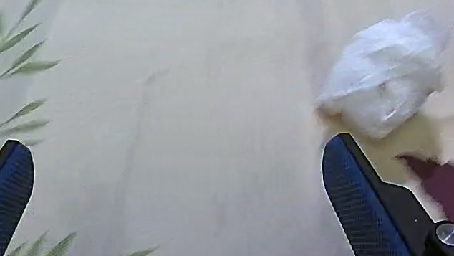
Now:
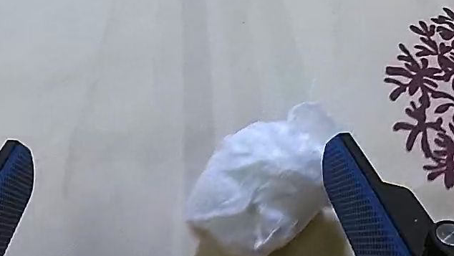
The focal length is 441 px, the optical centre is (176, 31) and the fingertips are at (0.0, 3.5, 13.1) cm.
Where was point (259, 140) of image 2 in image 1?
[389, 30]
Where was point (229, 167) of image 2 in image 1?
[366, 51]
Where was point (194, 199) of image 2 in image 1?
[332, 83]
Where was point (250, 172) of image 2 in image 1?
[384, 53]
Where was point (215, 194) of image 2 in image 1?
[352, 73]
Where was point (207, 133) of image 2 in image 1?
[325, 44]
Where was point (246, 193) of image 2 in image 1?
[379, 72]
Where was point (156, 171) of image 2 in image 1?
[287, 72]
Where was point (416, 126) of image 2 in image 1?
out of view
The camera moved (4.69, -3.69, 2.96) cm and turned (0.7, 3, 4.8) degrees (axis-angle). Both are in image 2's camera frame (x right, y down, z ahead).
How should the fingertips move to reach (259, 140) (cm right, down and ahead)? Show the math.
Match in image 1: (389, 30)
Lens distortion: noticeable, but triangulation still works here
Corrected for the turn = (389, 30) rotated by (-0.7, -3, -4.8) degrees = (361, 19)
Disparity in y = 19 - 140 = -121 px
Pixels from centre = 19 - 31 = -12 px
Depth = (focal length * move down - pixels from centre * move ahead) / disparity = (441 * (-3.69) - (-12) * 2.96) / (-121) = (-1627.29 - (-35.52)) / (-121) = -1591.77 / (-121) = 13.2 cm
Right of the camera = (x - centre x) * depth / focal length = (259 - 176) * 13.2 / 441 = 2.5 cm
Down from the camera = (y - centre y) * depth / focal length = (140 - 31) * 13.2 / 441 = 3.3 cm
From the fingertips = (right, down, depth) - fingertips = (2.5, 3.3, 13.2) - (0.0, 3.5, 13.1) = (2.5, -0.2, 0.1) cm
Between the fingers? maybe
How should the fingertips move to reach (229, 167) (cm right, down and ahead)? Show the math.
Match in image 1: (366, 51)
Lens distortion: noticeable, but triangulation still works here
Corrected for the turn = (366, 51) rotated by (-0.7, -3, -4.8) degrees = (340, 41)
Disparity in y = 41 - 167 = -126 px
Pixels from centre = 41 - 31 = 10 px
Depth = (focal length * move down - pixels from centre * move ahead) / disparity = (441 * (-3.69) - 10 * 2.96) / (-126) = (-1627.29 - 29.6) / (-126) = -1656.89 / (-126) = 13.1 cm
Right of the camera = (x - centre x) * depth / focal length = (229 - 176) * 13.1 / 441 = 1.6 cm
Down from the camera = (y - centre y) * depth / focal length = (167 - 31) * 13.1 / 441 = 4.0 cm
From the fingertips = (right, down, depth) - fingertips = (1.6, 4.0, 13.1) - (0.0, 3.5, 13.1) = (1.6, 0.5, 0.0) cm
Between the fingers? yes
